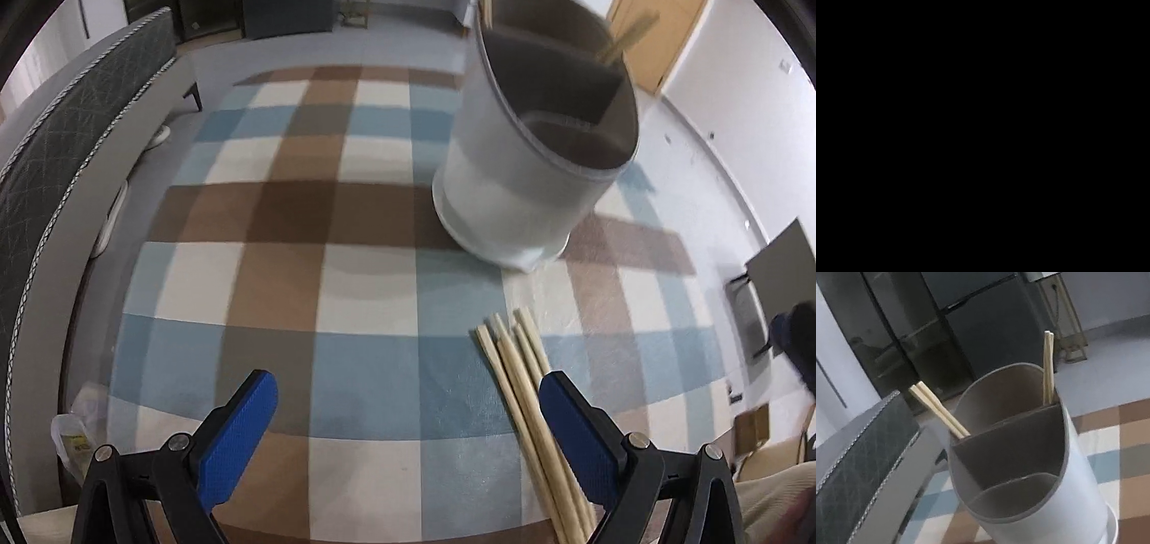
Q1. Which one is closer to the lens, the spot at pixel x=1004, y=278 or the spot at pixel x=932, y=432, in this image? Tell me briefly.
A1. The spot at pixel x=932, y=432 is the nearer one.

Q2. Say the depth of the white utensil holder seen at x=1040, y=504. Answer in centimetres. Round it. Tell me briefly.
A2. Roughly 21 cm from the viewpoint.

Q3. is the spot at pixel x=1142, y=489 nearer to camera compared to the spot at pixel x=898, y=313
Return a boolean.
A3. True

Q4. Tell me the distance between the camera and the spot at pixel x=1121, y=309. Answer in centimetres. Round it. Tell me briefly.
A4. That's 209 cm.

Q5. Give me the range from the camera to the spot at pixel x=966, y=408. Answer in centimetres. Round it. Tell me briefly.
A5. 30 cm from the camera.

